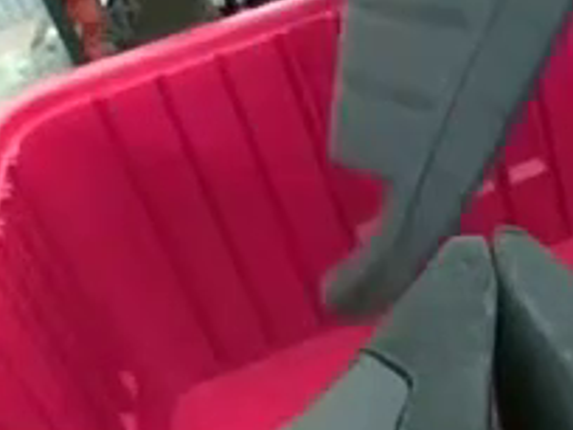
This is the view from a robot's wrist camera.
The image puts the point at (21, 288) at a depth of 38.3 cm.
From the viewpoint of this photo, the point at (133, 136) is 47.7 cm away.
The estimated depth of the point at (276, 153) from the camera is 49.3 cm.
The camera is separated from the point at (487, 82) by 29.5 cm.
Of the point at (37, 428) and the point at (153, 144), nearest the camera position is the point at (37, 428).
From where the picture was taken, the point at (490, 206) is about 52.8 cm away.
